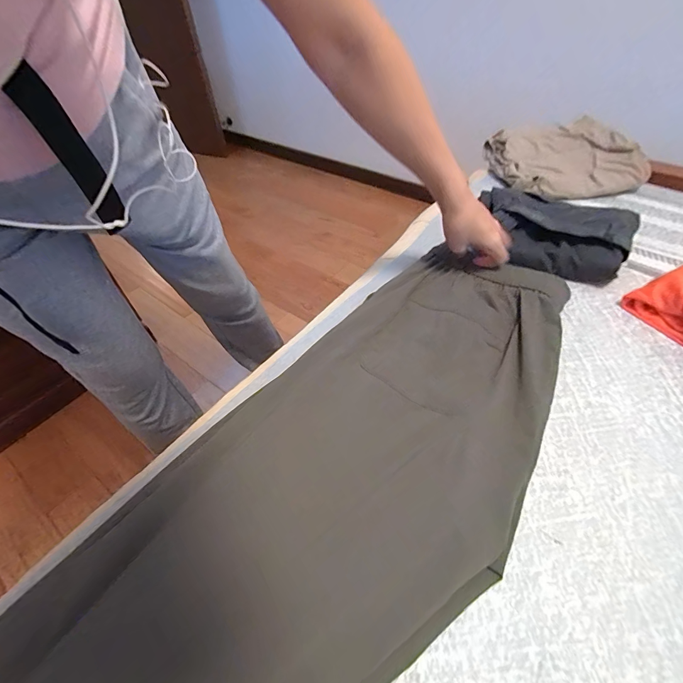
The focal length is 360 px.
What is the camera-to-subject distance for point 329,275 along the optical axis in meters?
1.50

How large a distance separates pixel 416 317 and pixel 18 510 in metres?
1.12

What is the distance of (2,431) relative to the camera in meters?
1.02

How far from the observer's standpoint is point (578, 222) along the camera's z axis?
0.57m

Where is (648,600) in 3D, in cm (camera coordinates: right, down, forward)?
(25.8, 21.8, 30.1)

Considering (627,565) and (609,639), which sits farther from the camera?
(627,565)

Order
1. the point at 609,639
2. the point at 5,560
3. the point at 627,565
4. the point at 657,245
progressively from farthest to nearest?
1. the point at 5,560
2. the point at 657,245
3. the point at 627,565
4. the point at 609,639

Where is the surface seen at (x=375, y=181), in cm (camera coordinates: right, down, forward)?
(19.8, -94.1, 210.2)

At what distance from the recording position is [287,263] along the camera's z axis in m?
1.58

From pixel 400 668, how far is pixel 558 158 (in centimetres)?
96.3

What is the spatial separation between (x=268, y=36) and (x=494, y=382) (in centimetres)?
251.7

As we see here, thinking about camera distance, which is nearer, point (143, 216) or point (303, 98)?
point (143, 216)

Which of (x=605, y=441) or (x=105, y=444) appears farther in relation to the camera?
(x=105, y=444)

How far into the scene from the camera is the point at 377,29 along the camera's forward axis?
1.082ft

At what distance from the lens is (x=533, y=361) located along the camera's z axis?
0.44 m

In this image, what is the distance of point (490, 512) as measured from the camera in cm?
33.7

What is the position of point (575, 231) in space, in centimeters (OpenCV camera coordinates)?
(36.5, -17.1, 55.7)

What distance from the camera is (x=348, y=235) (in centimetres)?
168.4

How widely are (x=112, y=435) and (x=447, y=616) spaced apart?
104.9 centimetres

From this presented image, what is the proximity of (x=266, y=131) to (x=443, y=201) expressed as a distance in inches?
90.39

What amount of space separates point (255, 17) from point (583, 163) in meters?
2.14

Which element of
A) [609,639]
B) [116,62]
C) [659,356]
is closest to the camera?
[609,639]

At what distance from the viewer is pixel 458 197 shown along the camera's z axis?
451 millimetres
